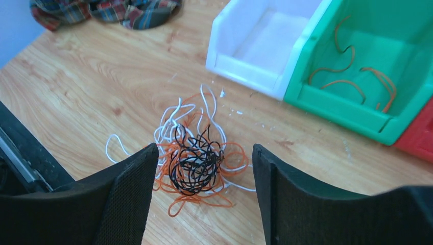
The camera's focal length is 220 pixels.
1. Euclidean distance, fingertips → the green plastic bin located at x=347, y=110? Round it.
7 in
